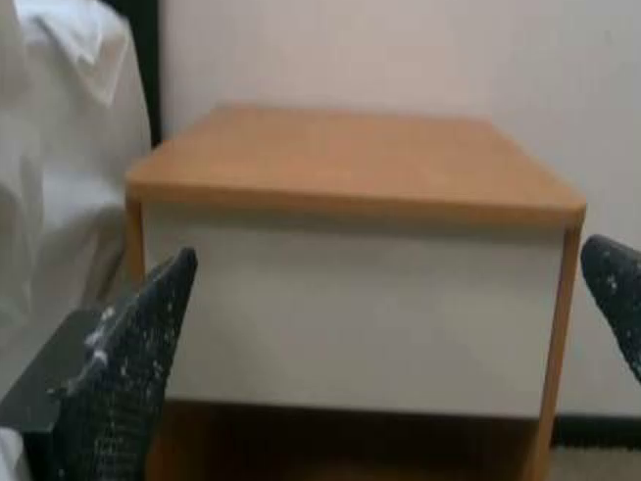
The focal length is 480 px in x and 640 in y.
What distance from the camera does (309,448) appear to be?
2.412ft

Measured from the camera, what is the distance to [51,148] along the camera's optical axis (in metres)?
0.431

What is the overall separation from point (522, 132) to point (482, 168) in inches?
10.79

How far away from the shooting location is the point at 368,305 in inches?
16.90

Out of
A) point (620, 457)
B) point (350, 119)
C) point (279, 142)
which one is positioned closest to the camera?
point (279, 142)

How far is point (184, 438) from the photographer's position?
584mm

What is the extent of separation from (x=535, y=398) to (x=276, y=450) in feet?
1.346

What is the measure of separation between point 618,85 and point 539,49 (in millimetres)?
132

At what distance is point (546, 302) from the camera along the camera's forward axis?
0.420 metres

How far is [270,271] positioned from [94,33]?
24.9cm

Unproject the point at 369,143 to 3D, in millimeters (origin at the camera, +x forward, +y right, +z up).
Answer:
(544, 58, 83)

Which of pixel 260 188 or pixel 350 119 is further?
pixel 350 119

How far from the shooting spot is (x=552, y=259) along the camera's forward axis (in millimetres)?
408

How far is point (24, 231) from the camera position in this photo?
0.261 meters

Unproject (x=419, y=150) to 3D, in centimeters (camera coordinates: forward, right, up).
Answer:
(52.9, 11.2, 7.6)

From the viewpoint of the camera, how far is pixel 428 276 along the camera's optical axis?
41.9 centimetres

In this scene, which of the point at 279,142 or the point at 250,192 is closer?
the point at 250,192

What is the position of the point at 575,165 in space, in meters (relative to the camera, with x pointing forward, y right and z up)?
(0.712, 0.398, 0.087)

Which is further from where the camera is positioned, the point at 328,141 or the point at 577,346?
the point at 577,346

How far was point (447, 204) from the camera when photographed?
38.9 centimetres

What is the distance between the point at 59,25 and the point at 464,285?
1.334 feet

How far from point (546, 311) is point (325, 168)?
226 millimetres

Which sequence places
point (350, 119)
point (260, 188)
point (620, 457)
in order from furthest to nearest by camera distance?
point (620, 457) > point (350, 119) > point (260, 188)
